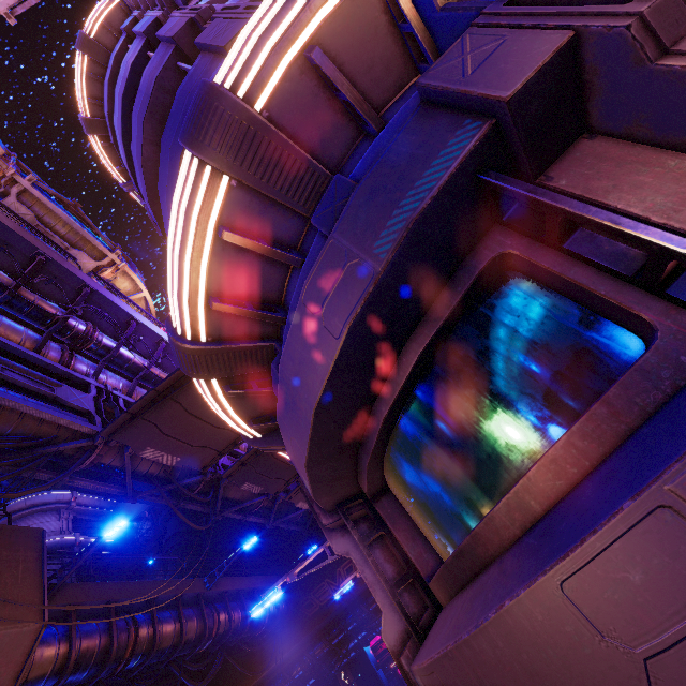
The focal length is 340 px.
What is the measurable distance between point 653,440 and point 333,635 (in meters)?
31.8

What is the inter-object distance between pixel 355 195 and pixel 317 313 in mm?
928

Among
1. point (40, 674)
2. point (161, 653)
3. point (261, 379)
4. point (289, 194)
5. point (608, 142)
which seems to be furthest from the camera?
point (161, 653)

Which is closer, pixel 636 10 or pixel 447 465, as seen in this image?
pixel 636 10

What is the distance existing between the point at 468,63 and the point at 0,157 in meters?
18.3

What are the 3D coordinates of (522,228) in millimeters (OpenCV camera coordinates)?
(1174, -746, 2242)

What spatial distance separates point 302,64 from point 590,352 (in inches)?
119

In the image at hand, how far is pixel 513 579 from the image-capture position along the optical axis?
1759mm

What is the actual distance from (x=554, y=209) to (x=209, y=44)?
586 centimetres

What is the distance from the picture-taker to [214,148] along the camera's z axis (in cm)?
281

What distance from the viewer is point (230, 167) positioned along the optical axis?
2.88 meters

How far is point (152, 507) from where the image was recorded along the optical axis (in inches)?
1346

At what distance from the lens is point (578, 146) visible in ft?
7.20

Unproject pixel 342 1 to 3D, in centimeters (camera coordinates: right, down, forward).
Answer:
(0, -268, 269)

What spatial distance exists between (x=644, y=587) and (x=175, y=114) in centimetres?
758

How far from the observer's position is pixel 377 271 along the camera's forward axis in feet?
7.61

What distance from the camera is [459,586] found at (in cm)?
265

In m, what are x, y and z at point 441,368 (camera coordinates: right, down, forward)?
(0.78, 0.20, 2.72)

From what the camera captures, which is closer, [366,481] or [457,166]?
[457,166]

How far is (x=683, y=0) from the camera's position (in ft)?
5.71

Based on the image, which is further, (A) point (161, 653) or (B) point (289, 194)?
(A) point (161, 653)

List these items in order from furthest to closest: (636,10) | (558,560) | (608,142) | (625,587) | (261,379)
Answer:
(261,379) → (608,142) → (636,10) → (558,560) → (625,587)

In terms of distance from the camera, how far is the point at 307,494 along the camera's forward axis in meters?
4.73
